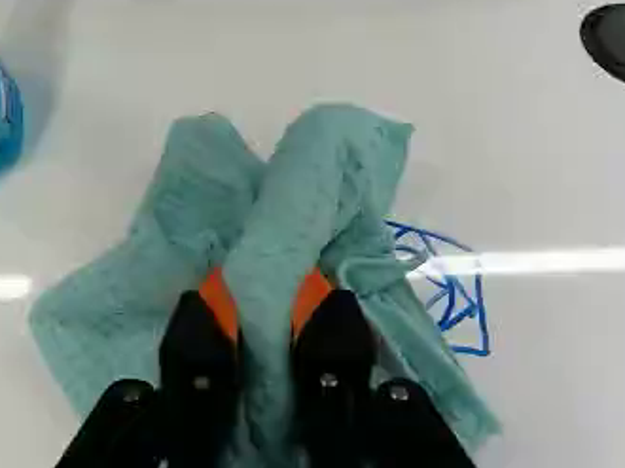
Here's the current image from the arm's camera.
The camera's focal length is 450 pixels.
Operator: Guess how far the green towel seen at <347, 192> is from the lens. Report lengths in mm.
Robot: 175 millimetres.
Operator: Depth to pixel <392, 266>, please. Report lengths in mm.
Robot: 191 millimetres.
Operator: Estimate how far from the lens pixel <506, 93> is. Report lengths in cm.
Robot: 29.1 centimetres.
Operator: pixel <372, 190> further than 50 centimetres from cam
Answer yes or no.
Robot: No.
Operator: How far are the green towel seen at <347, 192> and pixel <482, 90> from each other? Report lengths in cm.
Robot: 16.5 centimetres.
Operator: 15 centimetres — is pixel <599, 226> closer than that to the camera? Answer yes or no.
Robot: No.
